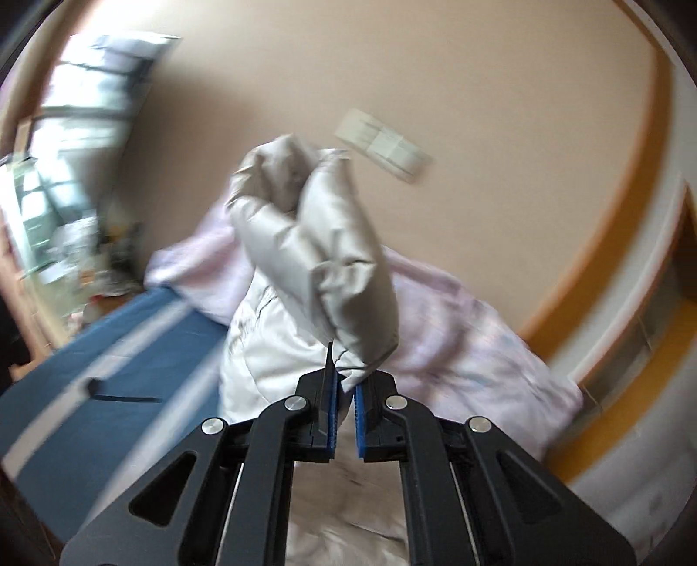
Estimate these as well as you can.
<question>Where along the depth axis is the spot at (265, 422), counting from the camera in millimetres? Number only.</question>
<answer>64</answer>
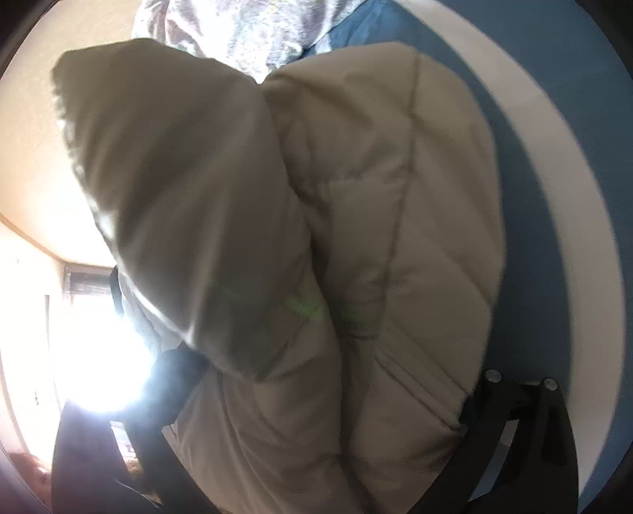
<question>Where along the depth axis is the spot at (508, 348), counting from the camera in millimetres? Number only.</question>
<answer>65</answer>
